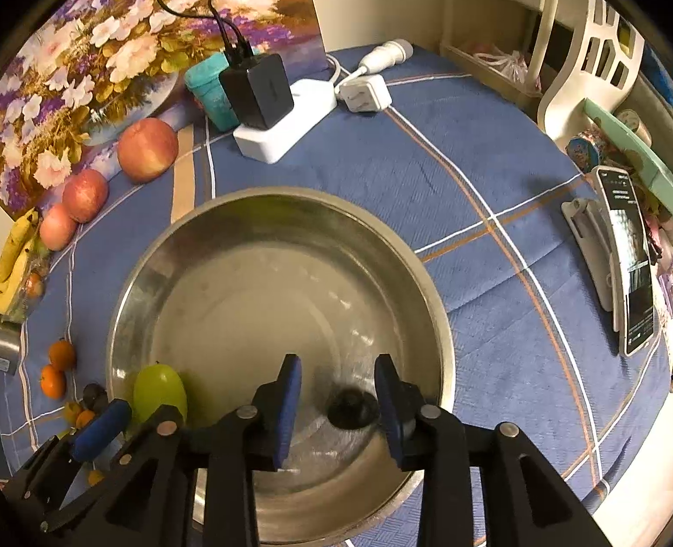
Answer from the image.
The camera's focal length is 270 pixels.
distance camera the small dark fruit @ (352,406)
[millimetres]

145 mm

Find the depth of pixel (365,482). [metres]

0.117 m

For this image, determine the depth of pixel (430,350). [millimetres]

129 mm

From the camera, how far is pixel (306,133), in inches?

9.6 in

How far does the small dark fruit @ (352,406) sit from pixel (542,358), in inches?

5.4 in

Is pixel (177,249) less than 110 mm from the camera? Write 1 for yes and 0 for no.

0

